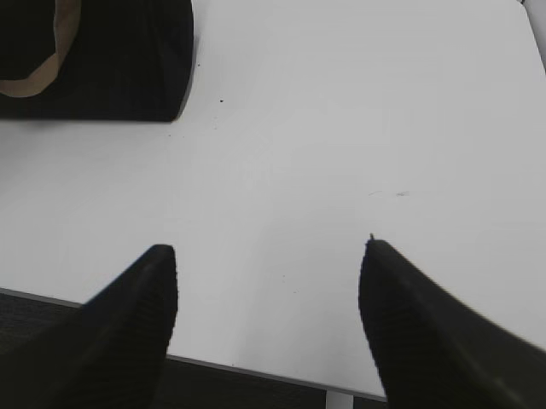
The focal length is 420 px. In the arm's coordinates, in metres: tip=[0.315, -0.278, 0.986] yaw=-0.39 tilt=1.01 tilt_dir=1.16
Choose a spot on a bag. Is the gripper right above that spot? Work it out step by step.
Bag: at (29, 21)
Where the gripper would land: (256, 388)
Error right in the picture ≈ -0.196 m
Error up in the picture ≈ 0.273 m
Picture right, in the arm's axes = (cos(yaw), sin(yaw)) = (cos(-0.39), sin(-0.39)) = (0.925, -0.380)
Picture up, in the arm's axes = (-sin(yaw), cos(yaw)) = (0.380, 0.925)
Move = error right · picture right + error up · picture up = -0.196 · (0.925, -0.380) + 0.273 · (0.380, 0.925) = (-0.078, 0.327) m
Target = tip + move = (0.315, -0.278) + (-0.078, 0.327) = (0.237, 0.049) m
Distance to move = √((-0.078)² + 0.327²) = 0.336 m
Lined up (within 0.02 m)? 0.336 ≥ 0.02, so no
